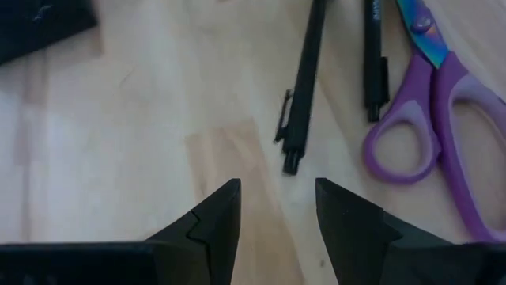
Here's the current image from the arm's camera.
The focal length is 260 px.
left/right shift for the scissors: right by 0.09 m
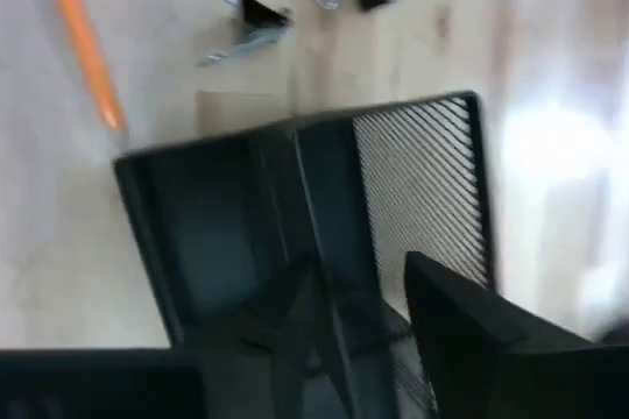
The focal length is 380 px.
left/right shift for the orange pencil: left by 0.11 m
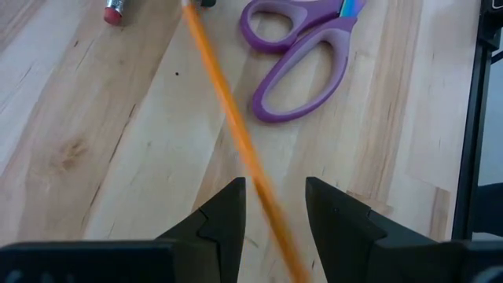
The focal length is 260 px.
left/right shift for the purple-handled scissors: right by 0.04 m
